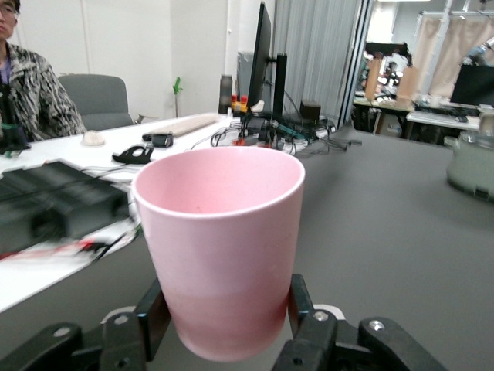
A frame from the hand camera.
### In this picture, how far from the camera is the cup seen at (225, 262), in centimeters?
Approx. 9.5 centimeters

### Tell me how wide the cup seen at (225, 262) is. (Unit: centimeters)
Approx. 5.4 centimeters

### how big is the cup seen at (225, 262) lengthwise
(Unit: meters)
Approx. 0.096 meters

